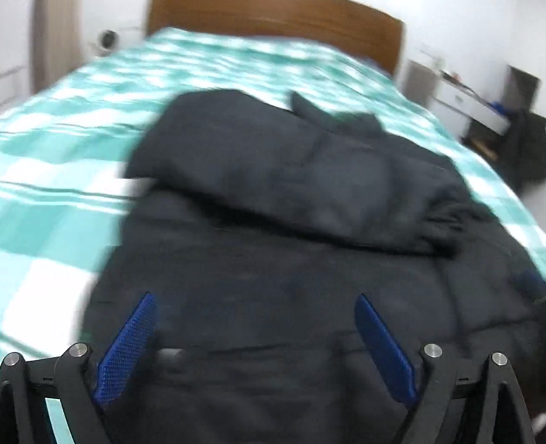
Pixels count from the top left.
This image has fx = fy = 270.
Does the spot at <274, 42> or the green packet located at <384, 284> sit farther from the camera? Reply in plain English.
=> I can't tell, because I don't see any green packet.
